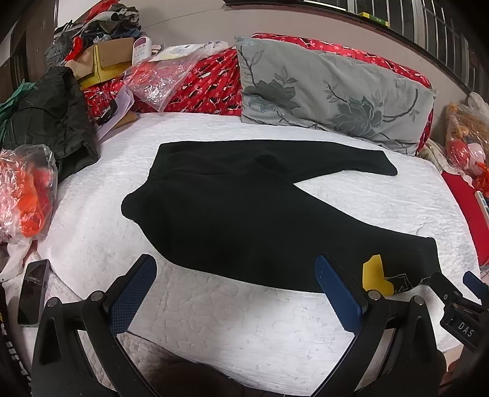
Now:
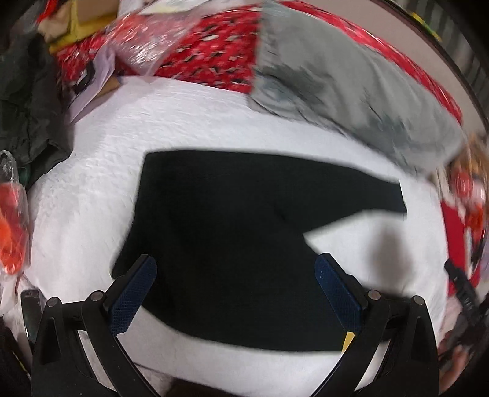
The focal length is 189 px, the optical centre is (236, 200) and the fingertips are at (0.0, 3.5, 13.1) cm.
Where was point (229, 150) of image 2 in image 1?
[226, 140]
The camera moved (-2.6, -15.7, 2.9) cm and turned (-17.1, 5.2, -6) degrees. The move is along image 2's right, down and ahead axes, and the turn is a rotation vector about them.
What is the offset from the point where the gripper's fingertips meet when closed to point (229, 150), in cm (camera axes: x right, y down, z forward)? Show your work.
Match in image 1: (226, 140)
Lens distortion: small
Without the rotation = (226, 140) rotated by (17.1, -5.2, 6) degrees = (216, 66)
Shift in y = 66 - 150 = -84 px
Pixels from centre = 66 - 200 = -134 px
Depth = (focal length * move down - pixels from centre * move ahead) / shift = (189 * (-15.7) - (-134) * 2.9) / (-84) = (-2967.3 - (-388.6)) / (-84) = -2578.7 / (-84) = 30.7 cm
Right of the camera = (x - centre x) * depth / focal length = (229 - 236) * 30.7 / 189 = -1.1 cm
Down from the camera = (y - centre y) * depth / focal length = (150 - 200) * 30.7 / 189 = -8.1 cm
From the fingertips = (right, down, depth) - fingertips = (-1.1, -8.1, 30.7) - (0.0, 3.5, 13.1) = (-1.1, -11.6, 17.6) cm
Between the fingers? no
